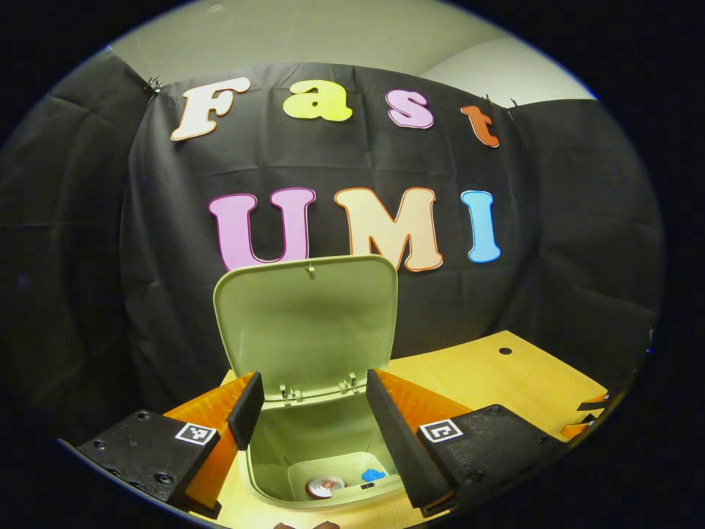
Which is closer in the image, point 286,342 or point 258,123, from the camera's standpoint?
point 286,342

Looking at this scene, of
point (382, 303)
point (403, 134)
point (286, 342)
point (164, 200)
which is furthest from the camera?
point (403, 134)

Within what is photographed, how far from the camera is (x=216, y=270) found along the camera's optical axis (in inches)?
22.96

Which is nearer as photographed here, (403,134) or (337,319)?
(337,319)

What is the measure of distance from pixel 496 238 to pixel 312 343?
0.84 meters

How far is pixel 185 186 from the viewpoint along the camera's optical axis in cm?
52.3

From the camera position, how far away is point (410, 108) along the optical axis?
26.34 inches

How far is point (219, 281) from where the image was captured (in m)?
0.16

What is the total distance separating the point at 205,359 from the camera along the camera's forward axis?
0.60 metres

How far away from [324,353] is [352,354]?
32 millimetres

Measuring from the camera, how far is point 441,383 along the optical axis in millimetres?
571

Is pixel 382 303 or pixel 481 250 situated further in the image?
pixel 481 250

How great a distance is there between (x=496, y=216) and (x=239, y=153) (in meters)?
0.91

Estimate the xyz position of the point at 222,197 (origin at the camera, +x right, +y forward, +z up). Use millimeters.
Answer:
(-359, 558, 221)

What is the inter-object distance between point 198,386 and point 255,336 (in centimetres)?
77.3

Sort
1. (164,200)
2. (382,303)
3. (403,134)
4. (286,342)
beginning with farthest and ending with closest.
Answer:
(403,134), (164,200), (382,303), (286,342)

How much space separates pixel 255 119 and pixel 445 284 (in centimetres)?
86.6

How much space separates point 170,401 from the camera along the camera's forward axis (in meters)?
0.57

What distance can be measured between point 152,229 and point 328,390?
71.5 centimetres

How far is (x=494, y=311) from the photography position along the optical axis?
32.04 inches

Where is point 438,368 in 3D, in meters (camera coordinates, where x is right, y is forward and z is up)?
(0.293, 0.657, -0.378)

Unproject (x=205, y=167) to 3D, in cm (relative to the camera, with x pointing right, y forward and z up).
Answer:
(-42.1, 53.1, 33.2)

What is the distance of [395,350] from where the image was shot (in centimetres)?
74.8
